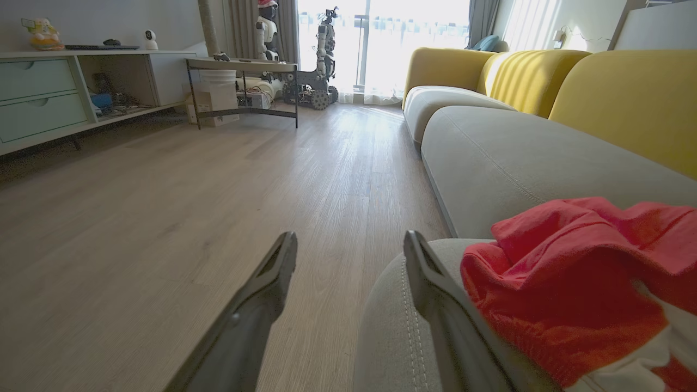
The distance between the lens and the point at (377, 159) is 1.73m.
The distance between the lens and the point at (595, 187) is 0.53m.
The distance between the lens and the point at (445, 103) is 1.59m.
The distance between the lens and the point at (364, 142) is 2.09m.
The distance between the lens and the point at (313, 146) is 1.90m.
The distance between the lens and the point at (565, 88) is 1.33m.
